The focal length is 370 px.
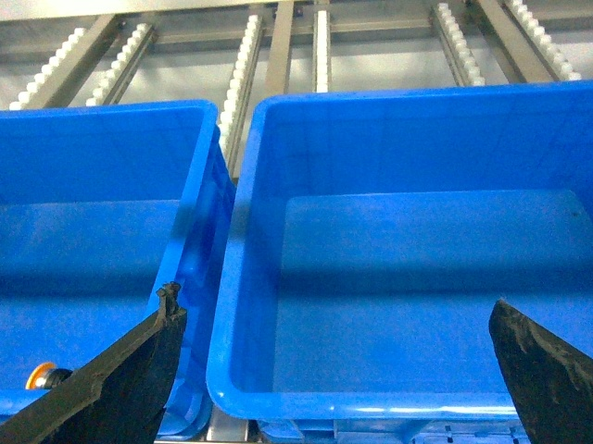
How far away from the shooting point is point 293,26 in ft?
2.896

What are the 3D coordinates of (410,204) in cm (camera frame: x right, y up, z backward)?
(14.6, 3.6, -50.6)

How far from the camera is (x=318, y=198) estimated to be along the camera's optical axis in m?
0.522

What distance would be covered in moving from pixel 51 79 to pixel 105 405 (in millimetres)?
944

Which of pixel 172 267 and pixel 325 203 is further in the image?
pixel 325 203

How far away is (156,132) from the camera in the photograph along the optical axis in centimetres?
44.0

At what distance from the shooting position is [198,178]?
35.0cm

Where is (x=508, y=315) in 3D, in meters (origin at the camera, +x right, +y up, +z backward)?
(0.052, -0.021, -0.094)

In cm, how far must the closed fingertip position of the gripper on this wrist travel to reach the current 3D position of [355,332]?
32.9

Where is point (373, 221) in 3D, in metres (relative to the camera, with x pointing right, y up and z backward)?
(0.093, 0.013, -0.495)

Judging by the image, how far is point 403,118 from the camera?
16.35 inches

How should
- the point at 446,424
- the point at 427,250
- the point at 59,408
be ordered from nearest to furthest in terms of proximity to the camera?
the point at 59,408 → the point at 446,424 → the point at 427,250

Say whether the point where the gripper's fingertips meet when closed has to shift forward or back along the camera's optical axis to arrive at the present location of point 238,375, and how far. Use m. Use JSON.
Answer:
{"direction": "forward", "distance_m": 0.154}

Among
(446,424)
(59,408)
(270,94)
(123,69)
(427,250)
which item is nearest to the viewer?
(59,408)

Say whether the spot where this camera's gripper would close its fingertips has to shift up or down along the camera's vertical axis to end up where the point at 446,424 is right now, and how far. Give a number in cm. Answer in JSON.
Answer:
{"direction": "down", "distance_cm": 11.9}

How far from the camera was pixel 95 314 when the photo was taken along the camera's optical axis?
1.485ft

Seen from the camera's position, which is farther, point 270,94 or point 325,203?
point 270,94

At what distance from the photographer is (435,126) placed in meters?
0.422

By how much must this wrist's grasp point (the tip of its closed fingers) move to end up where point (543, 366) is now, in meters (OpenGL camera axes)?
(0.043, -0.007, 0.020)

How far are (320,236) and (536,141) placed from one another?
0.280 metres

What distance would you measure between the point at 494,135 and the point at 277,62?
0.477 m

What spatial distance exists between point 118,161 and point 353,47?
70.3cm

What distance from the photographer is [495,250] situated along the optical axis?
460 millimetres

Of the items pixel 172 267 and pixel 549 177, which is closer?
pixel 172 267

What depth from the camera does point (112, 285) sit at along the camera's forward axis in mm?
475

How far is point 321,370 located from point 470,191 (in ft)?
1.026

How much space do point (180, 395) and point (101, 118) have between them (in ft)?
1.043
